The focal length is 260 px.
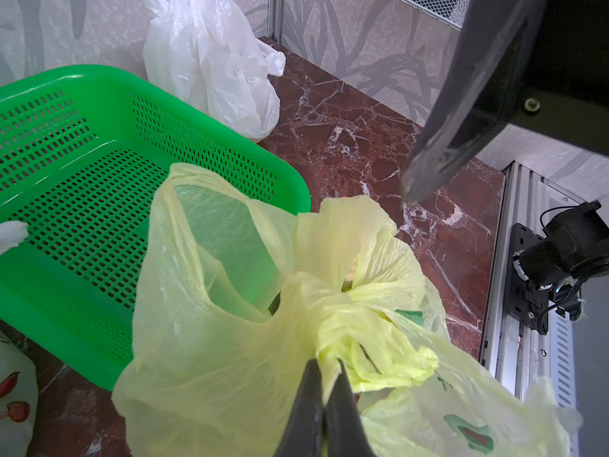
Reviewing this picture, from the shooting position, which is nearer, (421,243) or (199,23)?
(199,23)

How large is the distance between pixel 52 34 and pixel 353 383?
574mm

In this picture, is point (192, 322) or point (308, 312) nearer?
point (308, 312)

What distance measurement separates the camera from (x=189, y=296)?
131 millimetres

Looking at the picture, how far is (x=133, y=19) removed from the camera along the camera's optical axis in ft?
1.53

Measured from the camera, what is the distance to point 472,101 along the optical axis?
0.08 m

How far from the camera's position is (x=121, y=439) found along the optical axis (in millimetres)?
260

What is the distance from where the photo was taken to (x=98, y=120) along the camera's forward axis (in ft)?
1.33

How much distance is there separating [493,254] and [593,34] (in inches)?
18.09

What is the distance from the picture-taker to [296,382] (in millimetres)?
102

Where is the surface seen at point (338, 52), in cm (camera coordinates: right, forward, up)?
(9.6, 69.7, 45.4)

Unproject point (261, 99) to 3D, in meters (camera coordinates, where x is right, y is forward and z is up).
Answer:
(-0.060, 0.380, 0.176)

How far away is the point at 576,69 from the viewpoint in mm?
87

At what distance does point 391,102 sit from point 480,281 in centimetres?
50.4

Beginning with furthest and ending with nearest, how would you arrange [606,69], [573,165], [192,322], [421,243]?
[573,165] > [421,243] > [192,322] > [606,69]

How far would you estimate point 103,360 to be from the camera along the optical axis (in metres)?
0.21

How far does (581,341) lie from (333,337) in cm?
54.9
